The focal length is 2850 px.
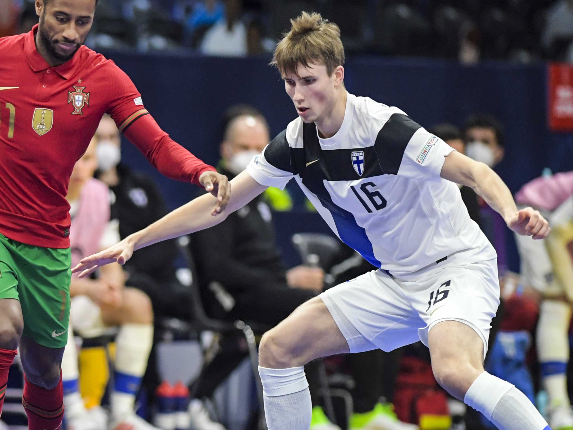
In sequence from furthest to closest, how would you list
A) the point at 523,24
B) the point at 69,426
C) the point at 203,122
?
the point at 523,24 > the point at 203,122 > the point at 69,426

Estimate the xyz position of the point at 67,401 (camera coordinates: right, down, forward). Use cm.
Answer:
(-122, 103, 1582)

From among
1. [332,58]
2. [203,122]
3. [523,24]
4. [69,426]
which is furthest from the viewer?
[523,24]

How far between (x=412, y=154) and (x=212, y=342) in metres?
8.65

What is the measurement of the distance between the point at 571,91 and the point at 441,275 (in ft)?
44.8

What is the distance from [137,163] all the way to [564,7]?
740cm

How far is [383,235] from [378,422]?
7.97 metres

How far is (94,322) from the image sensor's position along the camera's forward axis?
651 inches

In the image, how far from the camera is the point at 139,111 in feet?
31.2

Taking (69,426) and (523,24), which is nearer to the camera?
(69,426)

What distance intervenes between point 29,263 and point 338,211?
44.8 inches

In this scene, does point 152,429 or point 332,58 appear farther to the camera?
point 152,429

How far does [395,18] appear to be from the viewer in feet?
80.6

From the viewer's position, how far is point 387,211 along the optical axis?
373 inches

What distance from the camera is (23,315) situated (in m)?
9.34

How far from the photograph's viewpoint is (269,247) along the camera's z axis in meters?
17.5

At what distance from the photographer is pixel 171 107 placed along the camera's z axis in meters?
20.4

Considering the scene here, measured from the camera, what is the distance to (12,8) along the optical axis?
2110cm

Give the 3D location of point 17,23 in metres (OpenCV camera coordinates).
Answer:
(-1.97, -1.40, 20.82)

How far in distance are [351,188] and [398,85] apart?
489 inches

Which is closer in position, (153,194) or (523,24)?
(153,194)

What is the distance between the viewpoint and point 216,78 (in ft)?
68.1

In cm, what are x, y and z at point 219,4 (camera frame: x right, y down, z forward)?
(-58, -183, 2483)
